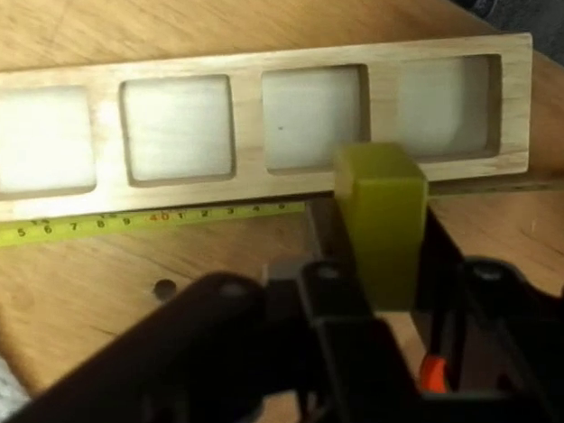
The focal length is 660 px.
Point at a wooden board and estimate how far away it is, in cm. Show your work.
Pixel: (206, 129)
Opposite edges: (232, 54), (243, 199)
Size in the image = √((243 - 232)² + (199 - 54)²) = 145 px
Real size ≈ 5.3 cm
Depth = focal length · real size / size in the image = 660 · 5.3 / 145 = 24.1 cm
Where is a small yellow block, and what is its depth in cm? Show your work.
Pixel: (382, 183)
Opposite edges: (346, 226), (423, 226)
Size in the image = 423 - 346 = 77 px
Real size ≈ 1.8 cm
Depth = focal length · real size / size in the image = 660 · 1.8 / 77 = 15.4 cm
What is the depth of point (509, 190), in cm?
26.2
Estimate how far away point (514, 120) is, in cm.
24.7
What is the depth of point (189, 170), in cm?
24.6
